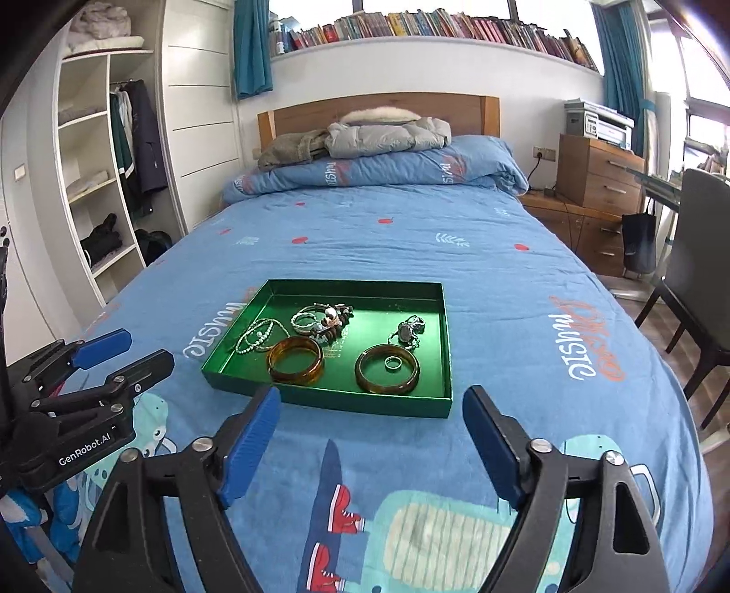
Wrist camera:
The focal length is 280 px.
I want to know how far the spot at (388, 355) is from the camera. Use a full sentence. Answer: The spot at (388, 355) is at a depth of 35.7 cm.
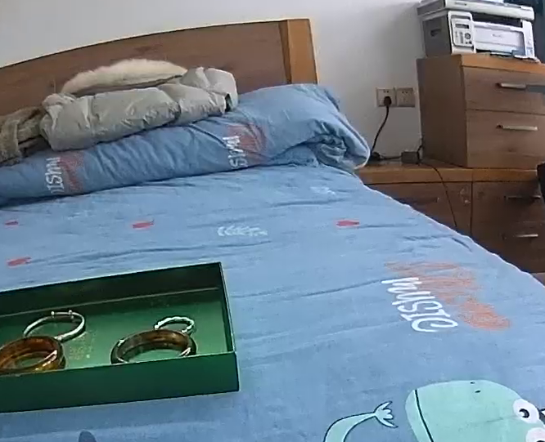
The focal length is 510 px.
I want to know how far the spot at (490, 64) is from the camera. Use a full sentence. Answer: The spot at (490, 64) is at a depth of 171.5 cm.
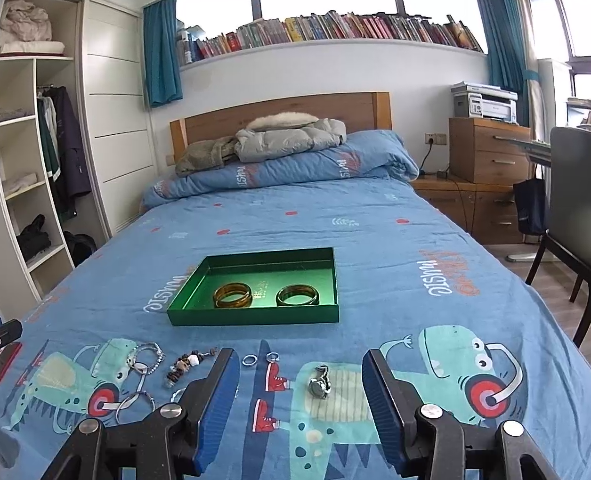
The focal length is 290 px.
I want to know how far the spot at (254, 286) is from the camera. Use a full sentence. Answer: The spot at (254, 286) is at a depth of 57.8 cm.
